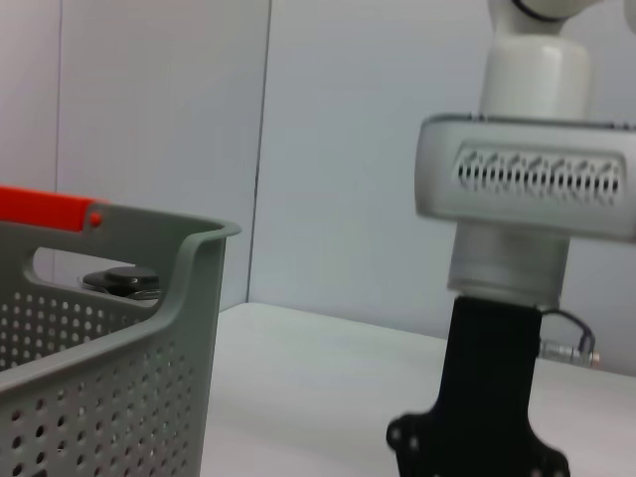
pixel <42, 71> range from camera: 50.6 centimeters
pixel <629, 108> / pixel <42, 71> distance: 64.4 centimeters
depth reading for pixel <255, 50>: 82.2 centimeters
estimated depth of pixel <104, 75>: 57.2 centimeters
